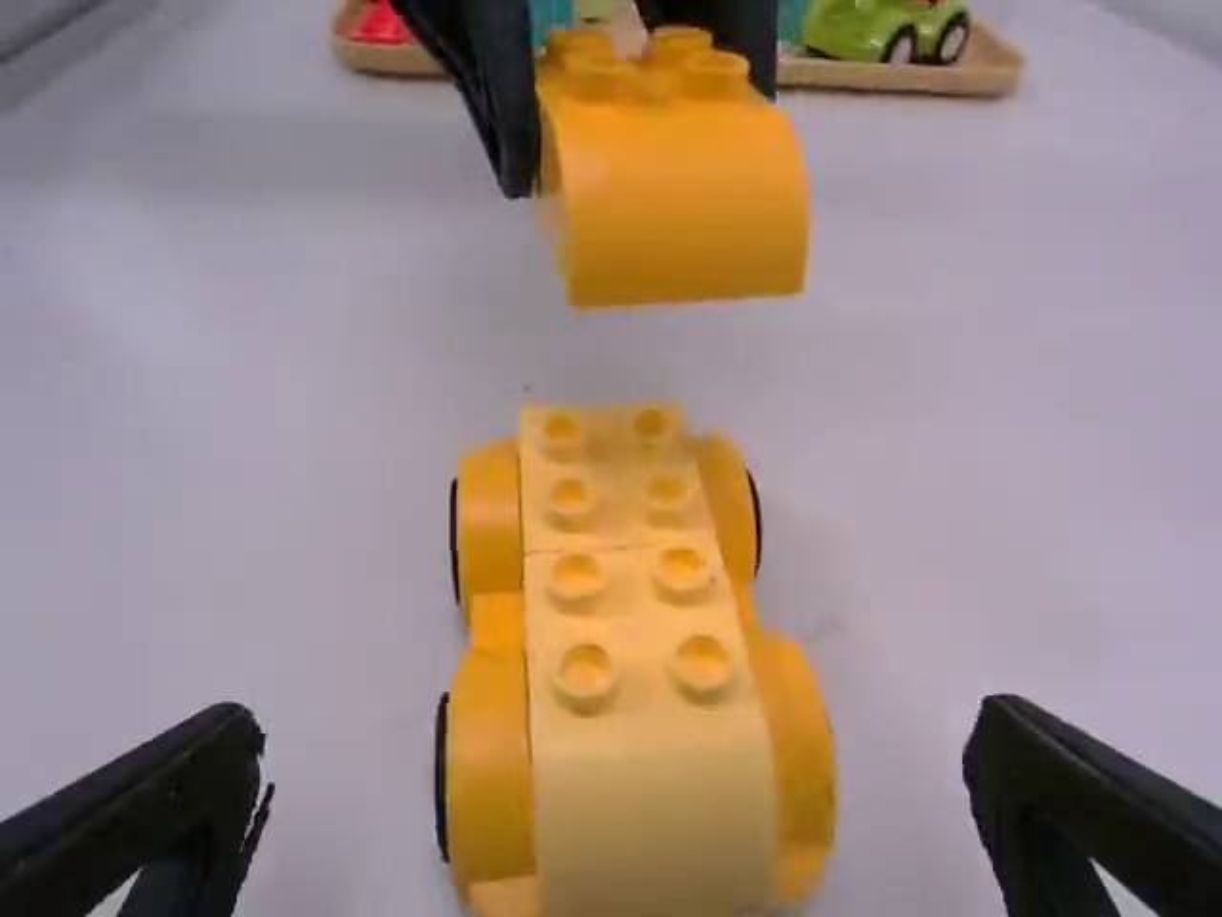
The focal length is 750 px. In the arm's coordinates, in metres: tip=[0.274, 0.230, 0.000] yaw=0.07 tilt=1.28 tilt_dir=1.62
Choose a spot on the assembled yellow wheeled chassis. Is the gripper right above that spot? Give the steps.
Assembled yellow wheeled chassis: at (640, 707)
Spot straight below the gripper: (618, 747)
Offset right in the picture: about 0.002 m
Offset up in the picture: about 0.006 m
Picture right, in the arm's axes = (cos(yaw), sin(yaw)) = (cos(0.07), sin(0.07)) = (0.998, 0.070)
Picture up, in the arm's axes = (-sin(yaw), cos(yaw)) = (-0.070, 0.998)
Move = offset right * picture right + offset up * picture up = 0.002 * (0.998, 0.070) + 0.006 * (-0.070, 0.998) = (0.002, 0.006) m
Target = tip + move = (0.274, 0.230) + (0.002, 0.006) = (0.276, 0.236) m
Length of the move = sqrt(0.002^2 + 0.006^2) = 0.006 m
Lined up (within 0.02 m)? 0.006 < 0.02, so yes
